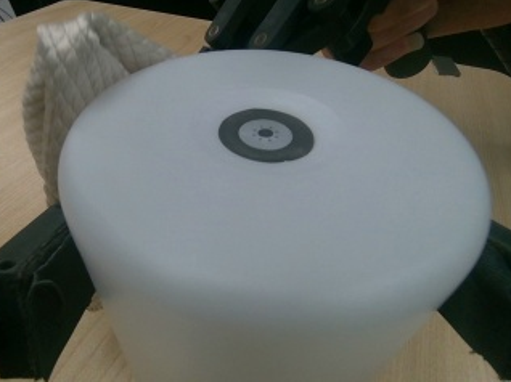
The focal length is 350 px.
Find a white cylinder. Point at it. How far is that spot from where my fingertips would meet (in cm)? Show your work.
Where the fingertips would meet: at (243, 212), depth ~ 11.4 cm
White cylinder: at (273, 186), depth ~ 5.4 cm
Ahead = object depth - fingertip depth = 5.4 - 11.4 = -6.0 cm
Right of the fingertips ~ 0.0 cm
Down from the fingertips ~ -0.8 cm
Straight-line distance = sqrt(ahead**2 + right**2 + down**2) = sqrt((-6.0)**2 + 0.0**2 + (-0.8)**2) = 6.1 cm
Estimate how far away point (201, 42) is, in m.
0.415
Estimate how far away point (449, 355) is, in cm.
15.7
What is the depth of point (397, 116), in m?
0.069
